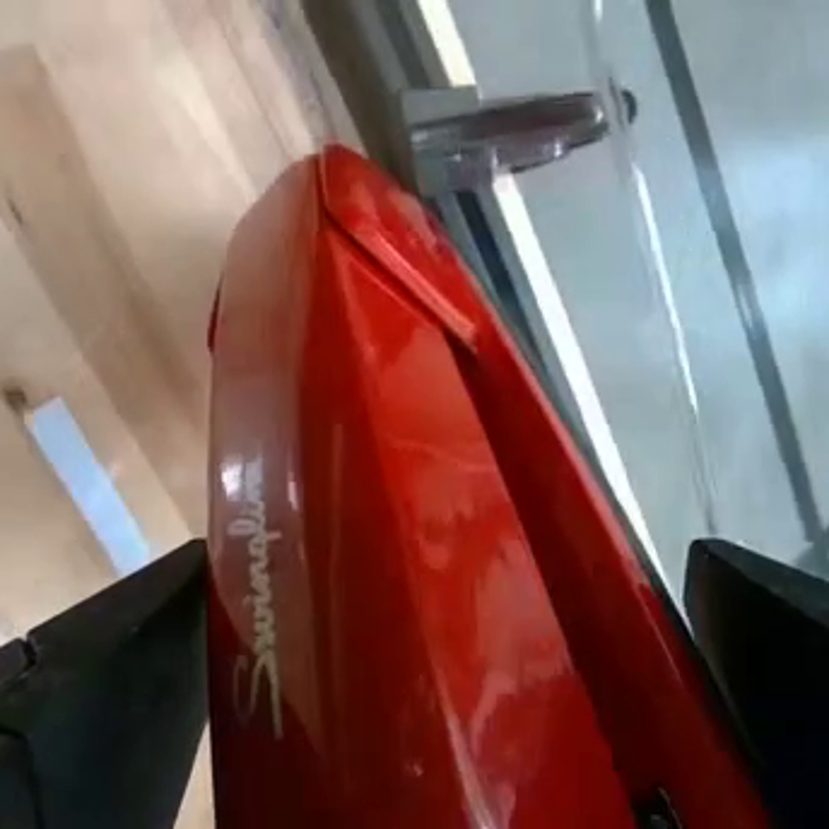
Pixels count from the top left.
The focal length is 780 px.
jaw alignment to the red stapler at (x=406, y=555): 0.3 inches to the left, then 0.8 inches up
